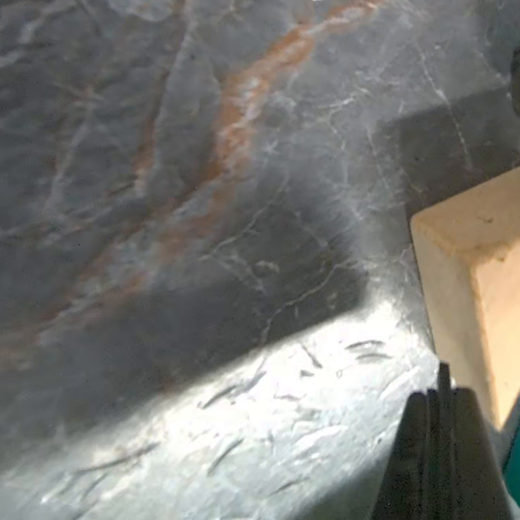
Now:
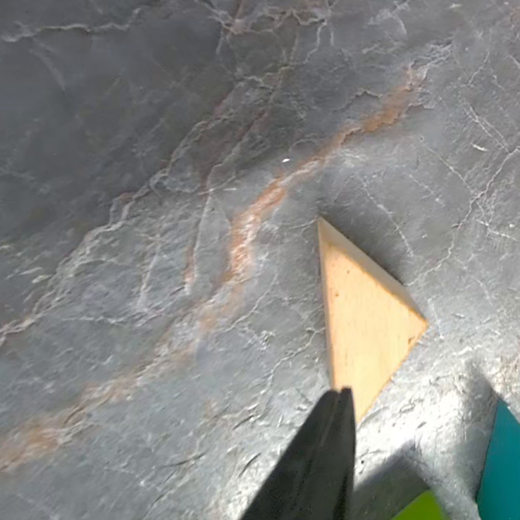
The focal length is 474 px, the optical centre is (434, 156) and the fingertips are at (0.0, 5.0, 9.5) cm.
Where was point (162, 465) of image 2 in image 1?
[82, 469]
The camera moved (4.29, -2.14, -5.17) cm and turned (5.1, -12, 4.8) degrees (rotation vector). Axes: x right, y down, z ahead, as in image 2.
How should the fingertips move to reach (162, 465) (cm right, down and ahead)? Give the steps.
In image 1: (82, 469)
Lens distortion: small
With the camera's turn undone = (82, 469) rotated by (-5.1, 12, -4.8) degrees = (227, 515)
Shift in x = 227 - 162 = 65 px
Pixels from centre = 227 - 434 = -207 px
Depth = (focal length * move right - pixels from centre * move ahead) / shift = (474 * 4.29 - (-207) * (-5.17)) / 65 = (2033.46 - 1070.19) / 65 = 963.27 / 65 = 14.8 cm
Right of the camera ~ -8.5 cm
Down from the camera ~ 9.1 cm
From the fingertips = (right, down, depth) - fingertips = (-8.5, 9.1, 14.8) - (0.0, 5.0, 9.5) = (-8.5, 4.1, 5.3) cm
Between the fingers? no
